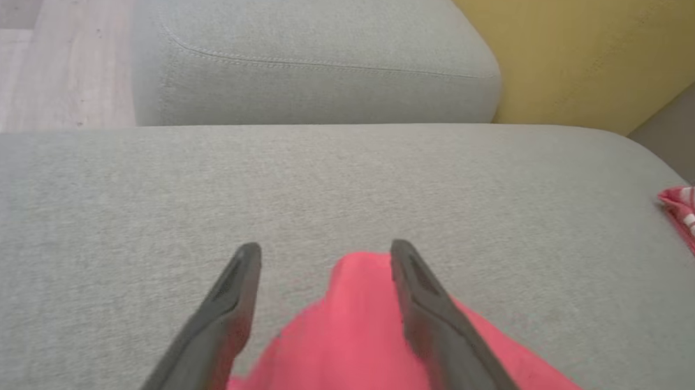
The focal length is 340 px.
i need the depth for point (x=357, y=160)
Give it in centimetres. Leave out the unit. 28.8
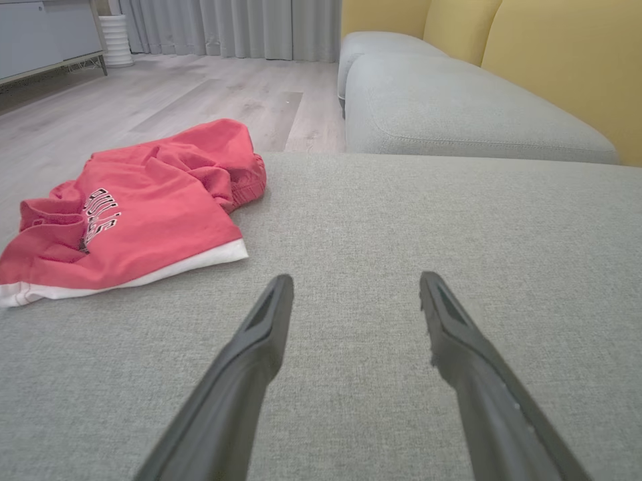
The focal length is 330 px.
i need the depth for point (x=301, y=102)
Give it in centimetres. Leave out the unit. 214.1
